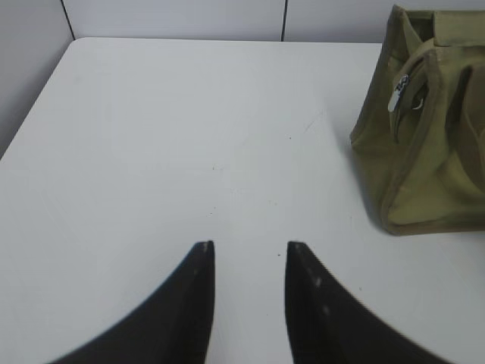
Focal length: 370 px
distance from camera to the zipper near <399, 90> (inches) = 14.4
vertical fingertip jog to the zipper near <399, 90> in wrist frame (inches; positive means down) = -0.5
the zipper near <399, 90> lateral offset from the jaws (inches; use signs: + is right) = 5.9
